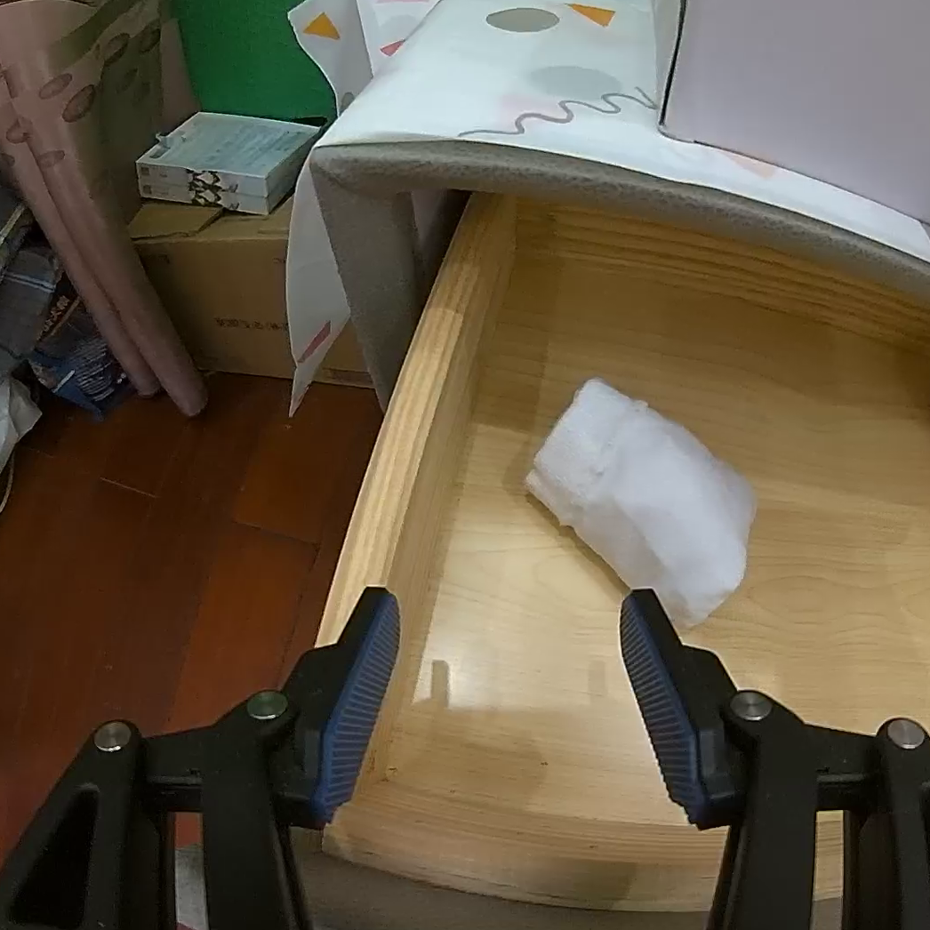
Prompt: For a two-finger grasp, how wide is the folded white garment? Reply in plain English.
Response: I'd say 0.058 m.

Prompt: Compare the depth of the patterned cloth and the cabinet stand cardboard boxes; which is closer to the camera? Reply in plain English.
Response: The patterned cloth, it seems.

Prompt: Report the depth value at the pale wooden drawer. Reply in plain English.
Response: Maybe 0.168 m.

Prompt: Tell me how far it is between the pale wooden drawer at (420, 409) and the cabinet stand cardboard boxes at (224, 284). Reply in plain English.
Response: Roughly 0.438 m.

